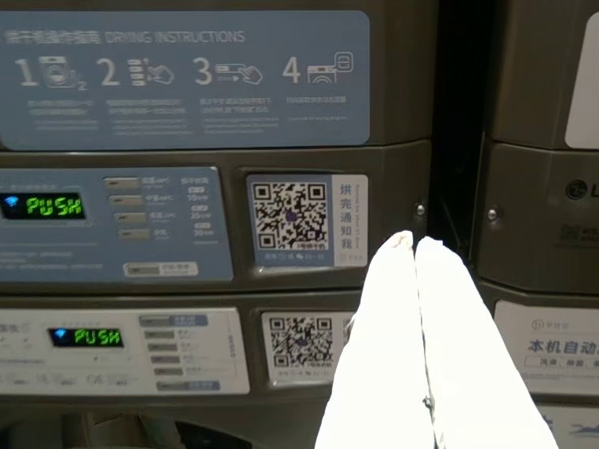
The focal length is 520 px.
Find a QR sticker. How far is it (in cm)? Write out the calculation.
Location: (291, 202)
Edges: (254, 216), (327, 216)
Size in the image = 327 - 254 = 73 px
True size ≈ 6.2 cm
Distance = focal length * true size / size in the image = 520 * 6.2 / 73 = 44.2 cm
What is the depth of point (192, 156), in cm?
40.7
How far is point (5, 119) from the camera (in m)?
0.391
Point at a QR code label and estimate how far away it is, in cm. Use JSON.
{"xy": [305, 334], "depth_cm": 50.9}
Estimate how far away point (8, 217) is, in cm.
43.4
